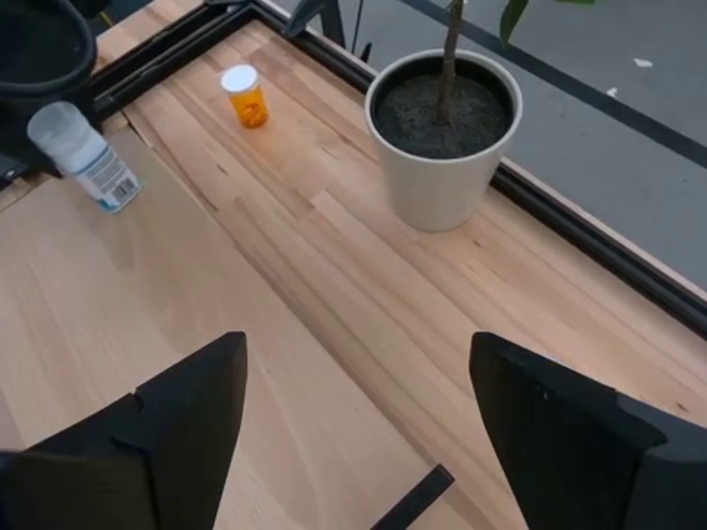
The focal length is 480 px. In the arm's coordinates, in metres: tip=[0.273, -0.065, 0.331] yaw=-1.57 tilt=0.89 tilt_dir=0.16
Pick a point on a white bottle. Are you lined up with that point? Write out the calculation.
White bottle: at (62, 133)
Spot straight below the gripper: (400, 462)
Gap right in the picture ~ -0.214 m
Gap up in the picture ~ 0.209 m
Picture right, in the arm's axes = (cos(yaw), sin(yaw)) = (cos(-1.57), sin(-1.57)) = (0.001, -1.000)
Picture up, in the arm's axes = (-sin(yaw), cos(yaw)) = (1.000, 0.001)
Move = gap right * picture right + gap up * picture up = -0.214 * (0.001, -1.000) + 0.209 * (1.000, 0.001) = (0.209, 0.214) m
New position = tip + move = (0.273, -0.065) + (0.209, 0.214) = (0.482, 0.149) m
Distance to move = sqrt(0.209**2 + 0.214**2) = 0.299 m
Lined up (within 0.02 m)? 0.299 >= 0.02, so no
